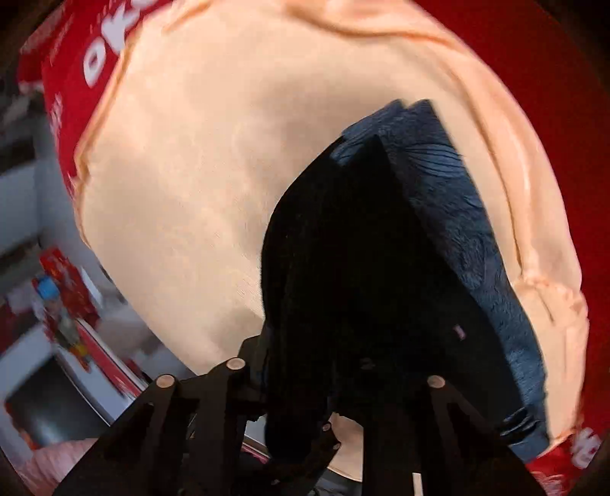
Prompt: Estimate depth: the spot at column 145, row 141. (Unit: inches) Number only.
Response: 5.4

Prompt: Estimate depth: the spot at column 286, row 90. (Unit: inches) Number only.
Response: 4.3

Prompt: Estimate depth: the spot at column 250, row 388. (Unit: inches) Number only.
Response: 2.9

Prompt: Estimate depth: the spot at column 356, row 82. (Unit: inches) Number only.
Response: 3.9

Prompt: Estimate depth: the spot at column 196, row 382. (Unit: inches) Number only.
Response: 2.7

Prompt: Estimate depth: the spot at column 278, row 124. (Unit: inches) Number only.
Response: 4.7

